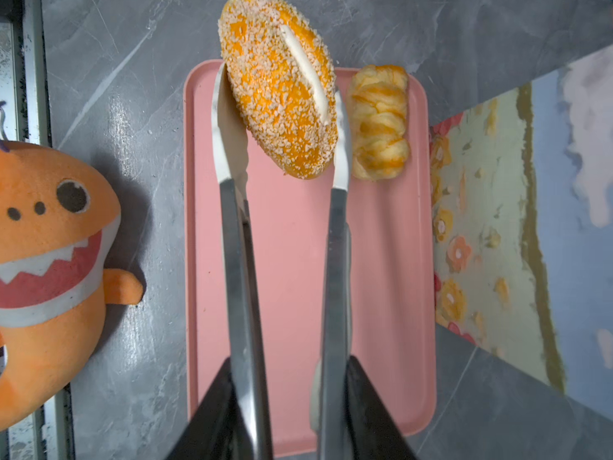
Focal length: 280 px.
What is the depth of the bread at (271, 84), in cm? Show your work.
Real span: about 5.1 cm
Endpoints: (235, 96), (332, 66)
Span in pixels = sqrt((332 - 235)^2 + (96 - 66)^2) = 102 px
Distance from the camera = focal length * real span / span in pixels = 280 * 5.1 / 102 = 14.0 cm
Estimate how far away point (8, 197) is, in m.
0.180
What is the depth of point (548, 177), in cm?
19.8
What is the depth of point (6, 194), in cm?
18.0
